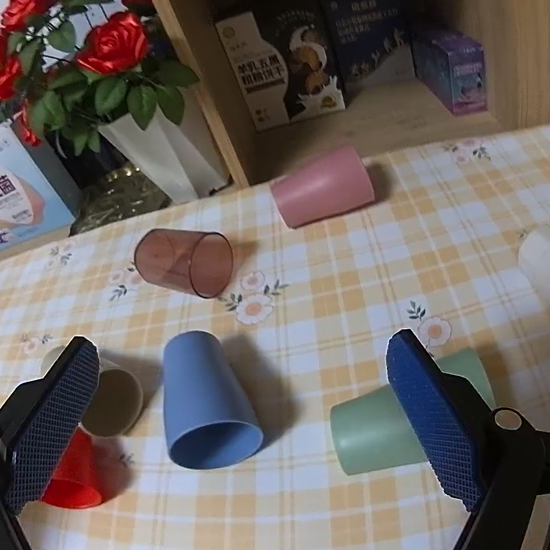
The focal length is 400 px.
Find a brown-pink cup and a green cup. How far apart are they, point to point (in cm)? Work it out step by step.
Brown-pink cup: at (329, 186), depth ≈ 41.8 cm
Green cup: at (371, 432), depth ≈ 21.3 cm
Offset across the image ≈ 17.6 cm
Depth offset = 41.8 − 21.3 = 20.5 cm
Total distance = √(offset across the image² + depth offset²) = √(17.6² + 20.5²) = 27.0 cm
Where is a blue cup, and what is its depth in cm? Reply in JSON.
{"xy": [219, 405], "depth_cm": 25.7}
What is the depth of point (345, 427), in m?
0.223
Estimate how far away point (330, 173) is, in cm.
41.5
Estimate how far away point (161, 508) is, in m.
0.266
